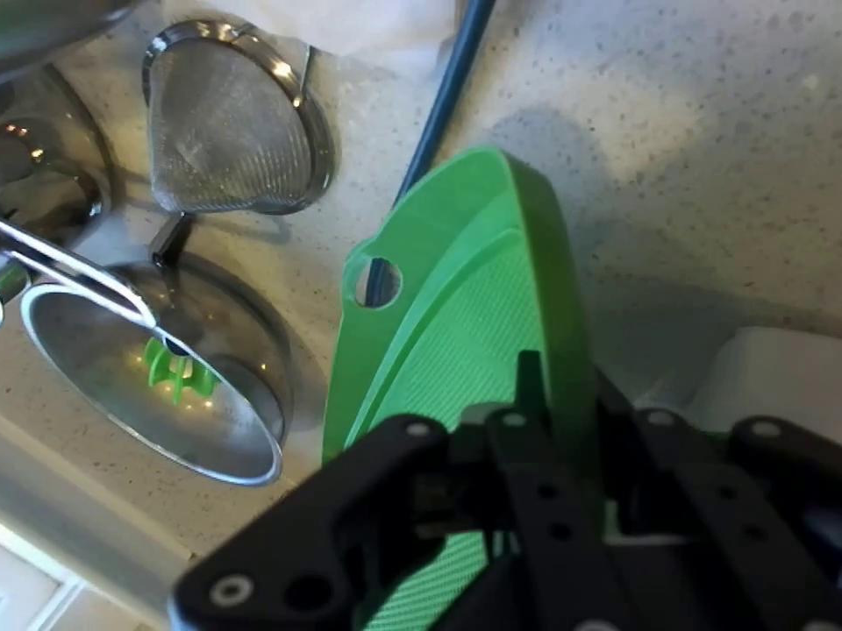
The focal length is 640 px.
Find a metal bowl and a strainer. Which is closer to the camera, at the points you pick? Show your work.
Metal bowl: pixel (217, 432), depth: about 47.0 cm
Strainer: pixel (240, 143), depth: about 27.9 cm
Comparison: 27.9 < 47.0
Answer: strainer
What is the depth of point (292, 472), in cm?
59.0
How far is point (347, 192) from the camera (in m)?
0.314
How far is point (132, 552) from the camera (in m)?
0.528
